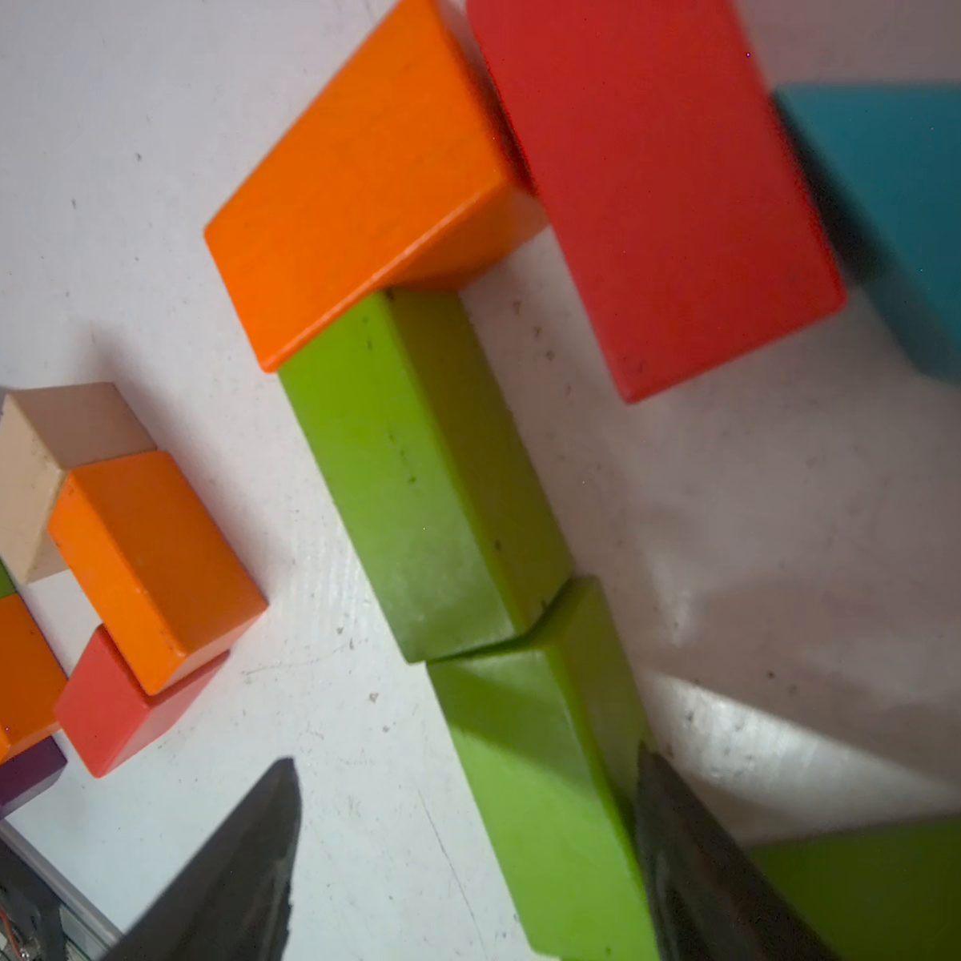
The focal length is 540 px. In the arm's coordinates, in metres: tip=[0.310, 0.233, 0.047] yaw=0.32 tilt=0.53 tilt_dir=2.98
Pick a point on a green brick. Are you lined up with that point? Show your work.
Green brick: at (551, 798)
Going straight down, the gripper lands at: (503, 747)
Gap right in the image ~ 0.010 m
Gap up in the image ~ -0.007 m
Image right, in the arm's axes = (cos(yaw), sin(yaw)) = (cos(0.32), sin(0.32)) = (0.949, 0.315)
Image up, in the arm's axes = (-sin(yaw), cos(yaw)) = (-0.315, 0.949)
Move = gap right * image right + gap up * image up = 0.010 * (0.949, 0.315) + (-0.007) * (-0.315, 0.949) = (0.012, -0.003) m
Target = tip + move = (0.310, 0.233) + (0.012, -0.003) = (0.322, 0.230) m
Length of the move = sqrt(0.012**2 + (-0.003)**2) = 0.012 m
Lined up (within 0.02 m)? 0.012 < 0.02, so yes
